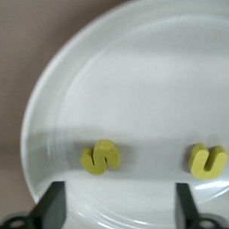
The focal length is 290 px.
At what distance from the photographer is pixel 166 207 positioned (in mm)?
222

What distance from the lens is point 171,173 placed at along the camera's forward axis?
0.679 ft

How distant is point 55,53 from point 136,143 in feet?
0.26

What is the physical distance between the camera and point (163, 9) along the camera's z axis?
0.14 meters

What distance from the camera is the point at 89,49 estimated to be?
152 millimetres

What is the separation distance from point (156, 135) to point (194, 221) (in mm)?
80

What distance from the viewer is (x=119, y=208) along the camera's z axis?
219 mm

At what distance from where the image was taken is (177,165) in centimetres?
20.4

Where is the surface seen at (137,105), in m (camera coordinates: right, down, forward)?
(0.015, -0.006, 0.182)

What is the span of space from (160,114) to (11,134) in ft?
0.32

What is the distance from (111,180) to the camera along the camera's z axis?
0.685 ft

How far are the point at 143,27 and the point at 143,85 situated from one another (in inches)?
1.44

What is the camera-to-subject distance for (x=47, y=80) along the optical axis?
0.489 ft

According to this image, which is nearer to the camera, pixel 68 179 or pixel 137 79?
pixel 137 79

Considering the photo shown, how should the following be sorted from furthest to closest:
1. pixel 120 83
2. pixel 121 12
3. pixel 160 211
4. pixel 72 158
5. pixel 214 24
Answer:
pixel 160 211, pixel 72 158, pixel 120 83, pixel 214 24, pixel 121 12

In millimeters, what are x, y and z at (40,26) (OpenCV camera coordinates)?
(-41, -49, 163)

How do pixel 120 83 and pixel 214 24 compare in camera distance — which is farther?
pixel 120 83
